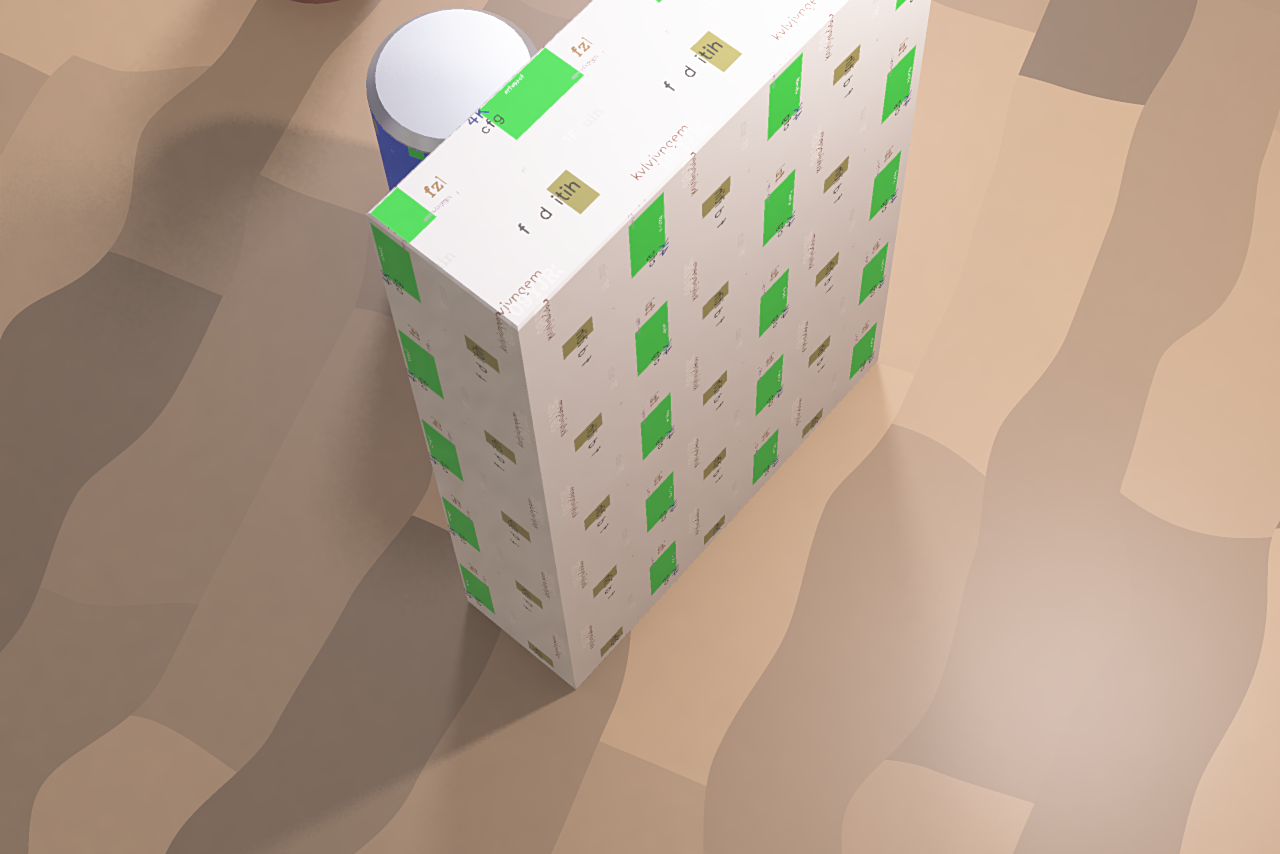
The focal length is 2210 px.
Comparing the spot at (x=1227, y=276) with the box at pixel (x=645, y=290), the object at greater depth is the spot at (x=1227, y=276).
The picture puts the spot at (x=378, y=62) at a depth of eight hundred twenty-one millimetres.
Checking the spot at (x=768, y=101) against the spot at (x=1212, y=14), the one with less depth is the spot at (x=768, y=101).
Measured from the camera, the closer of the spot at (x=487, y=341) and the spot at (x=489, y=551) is the spot at (x=487, y=341).
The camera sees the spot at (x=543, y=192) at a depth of six hundred one millimetres.
